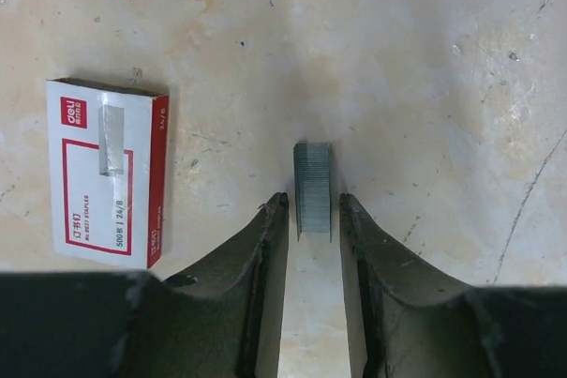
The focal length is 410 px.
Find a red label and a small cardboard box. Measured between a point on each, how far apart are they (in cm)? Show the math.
Red label: pixel (73, 106), depth: about 14.0 cm
Small cardboard box: pixel (106, 119), depth: about 14.0 cm
Offset in the image plane: about 1.2 cm
Depth offset = 14.0 - 14.0 = 0.0 cm
Total distance = sqrt(offset in the image plane^2 + depth offset^2) = sqrt(1.2^2 + 0.0^2) = 1.2 cm
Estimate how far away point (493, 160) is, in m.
0.142
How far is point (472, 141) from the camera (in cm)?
14.1
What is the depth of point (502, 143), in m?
0.140
